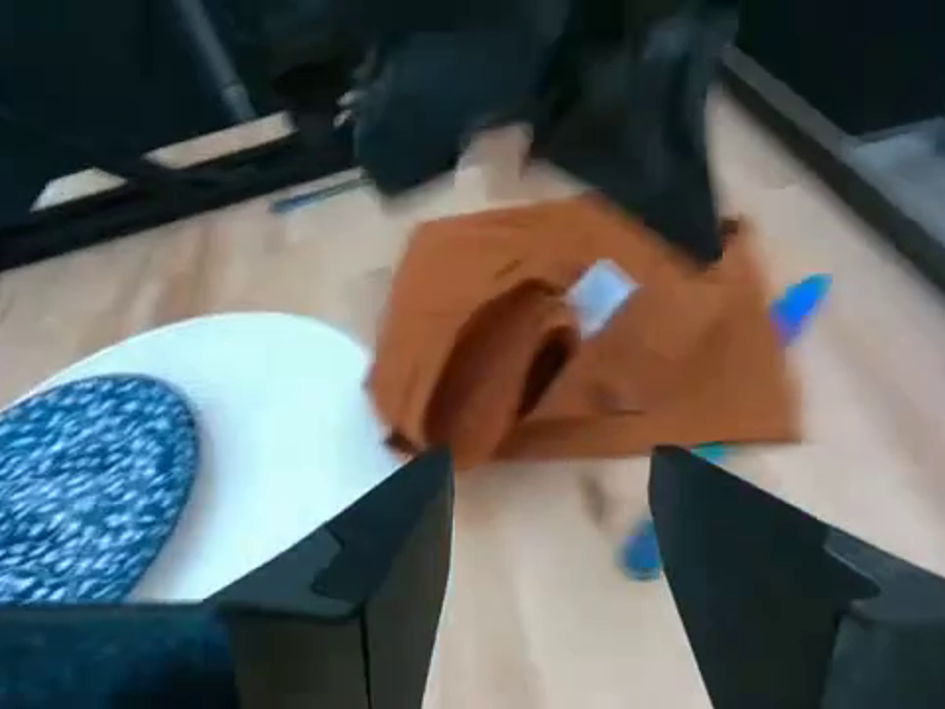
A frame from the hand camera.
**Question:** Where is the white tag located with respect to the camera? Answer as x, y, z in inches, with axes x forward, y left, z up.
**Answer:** (15.9, -2.9, 1.8)

